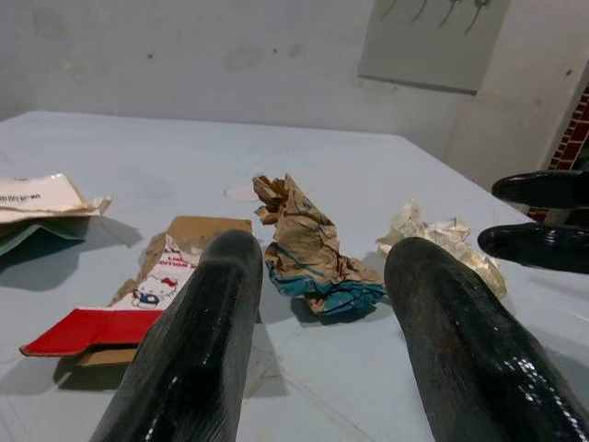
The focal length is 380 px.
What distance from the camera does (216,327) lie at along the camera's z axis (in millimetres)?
62

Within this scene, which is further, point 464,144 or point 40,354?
point 464,144

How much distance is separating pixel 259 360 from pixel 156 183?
11.26 inches

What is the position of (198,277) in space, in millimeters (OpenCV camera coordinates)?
(-20, 11, 73)

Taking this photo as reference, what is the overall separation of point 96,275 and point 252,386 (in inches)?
5.68

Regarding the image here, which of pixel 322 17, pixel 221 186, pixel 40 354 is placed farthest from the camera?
pixel 322 17

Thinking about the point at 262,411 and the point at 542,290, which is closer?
the point at 262,411

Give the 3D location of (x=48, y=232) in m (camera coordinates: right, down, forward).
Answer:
(-0.205, 0.009, 0.301)

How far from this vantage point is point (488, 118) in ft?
2.908

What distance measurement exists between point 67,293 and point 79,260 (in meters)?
0.041

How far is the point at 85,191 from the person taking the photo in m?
0.390

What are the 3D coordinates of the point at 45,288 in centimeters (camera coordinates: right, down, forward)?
(-16.8, 4.5, 24.4)

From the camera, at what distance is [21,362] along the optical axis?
191mm

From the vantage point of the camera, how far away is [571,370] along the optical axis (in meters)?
0.240

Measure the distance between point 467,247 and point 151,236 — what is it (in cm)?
27.6

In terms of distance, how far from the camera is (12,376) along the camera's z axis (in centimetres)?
18.4

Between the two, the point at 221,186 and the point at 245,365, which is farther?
the point at 221,186

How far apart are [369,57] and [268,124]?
274mm

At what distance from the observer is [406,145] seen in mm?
818

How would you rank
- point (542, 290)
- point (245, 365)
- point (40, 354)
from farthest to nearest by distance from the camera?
point (542, 290) > point (40, 354) > point (245, 365)

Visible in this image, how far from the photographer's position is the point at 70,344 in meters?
0.183

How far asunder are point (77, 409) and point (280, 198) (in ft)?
0.561

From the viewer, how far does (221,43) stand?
0.827m
